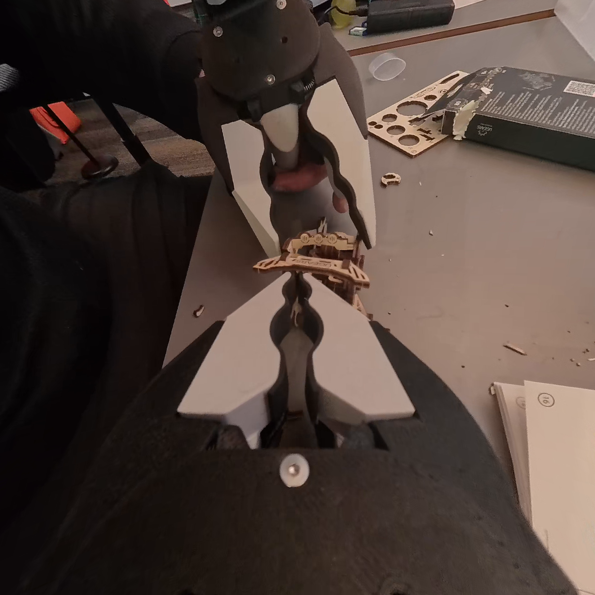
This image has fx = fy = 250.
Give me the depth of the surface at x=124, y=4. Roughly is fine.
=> It's about 21 centimeters away.
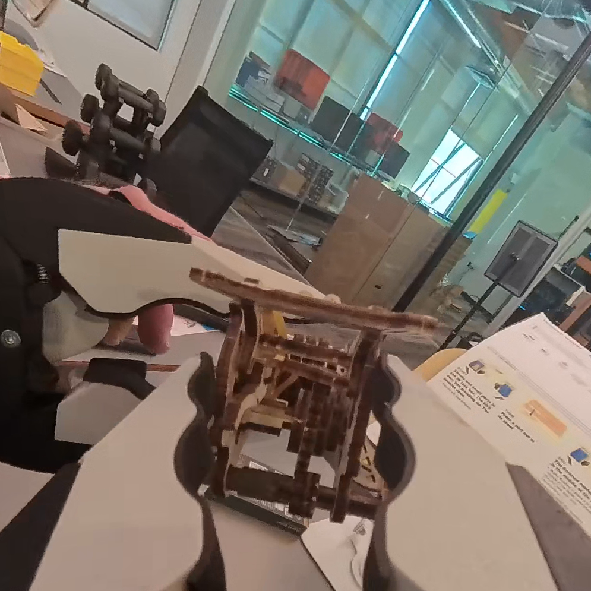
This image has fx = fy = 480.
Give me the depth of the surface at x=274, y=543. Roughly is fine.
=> It's about 60 centimeters away.
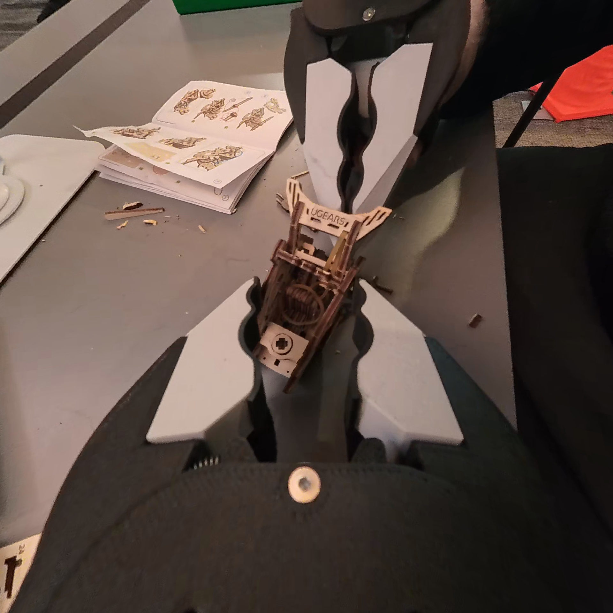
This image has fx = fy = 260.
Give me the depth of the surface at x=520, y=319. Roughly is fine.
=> It's about 17 centimeters away.
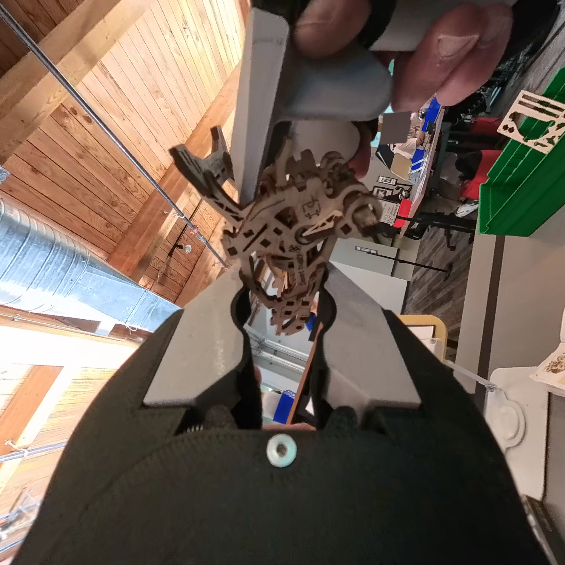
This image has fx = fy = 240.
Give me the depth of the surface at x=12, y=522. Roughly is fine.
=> It's about 217 centimeters away.
